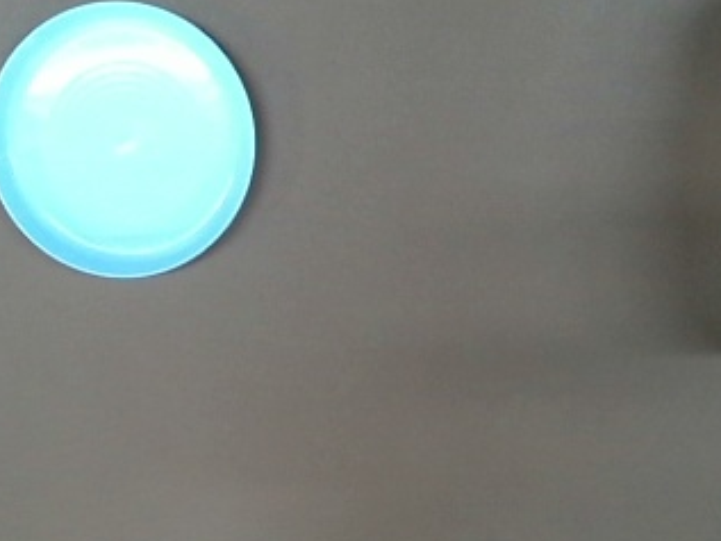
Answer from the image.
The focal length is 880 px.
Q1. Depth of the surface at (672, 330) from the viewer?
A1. About 63.8 centimetres

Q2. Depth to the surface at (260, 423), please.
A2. About 63.9 centimetres

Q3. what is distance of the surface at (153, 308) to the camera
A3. About 62.2 centimetres

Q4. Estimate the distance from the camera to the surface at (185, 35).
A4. About 57.8 centimetres

